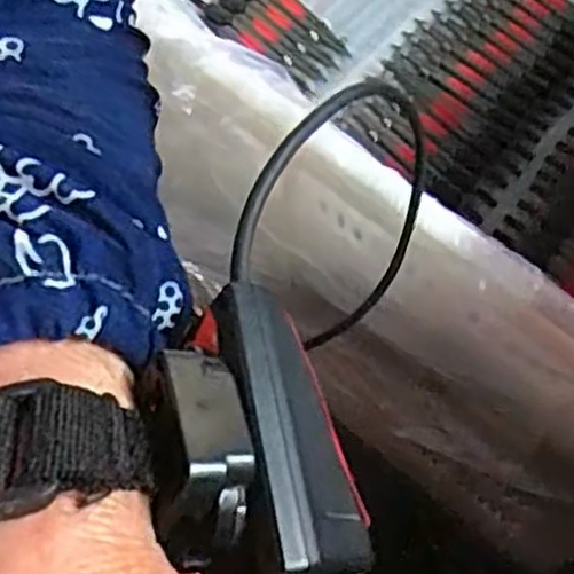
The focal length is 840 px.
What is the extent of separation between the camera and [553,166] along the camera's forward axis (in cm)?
58.3

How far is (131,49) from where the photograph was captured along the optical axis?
251 millimetres

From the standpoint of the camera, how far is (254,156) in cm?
43.3

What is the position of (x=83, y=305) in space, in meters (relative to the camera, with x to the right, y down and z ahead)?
(-0.042, 0.003, 0.185)

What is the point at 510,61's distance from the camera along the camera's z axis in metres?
0.616

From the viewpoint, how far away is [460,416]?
43.7 centimetres

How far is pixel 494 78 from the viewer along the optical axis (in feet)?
1.999

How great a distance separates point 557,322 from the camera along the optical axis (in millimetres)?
349

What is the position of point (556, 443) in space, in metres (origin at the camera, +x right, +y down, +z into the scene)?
(0.138, 0.080, 0.419)

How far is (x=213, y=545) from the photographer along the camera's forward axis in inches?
6.93

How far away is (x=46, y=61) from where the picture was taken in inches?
9.02

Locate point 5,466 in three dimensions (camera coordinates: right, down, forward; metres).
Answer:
(-0.049, 0.032, 0.161)
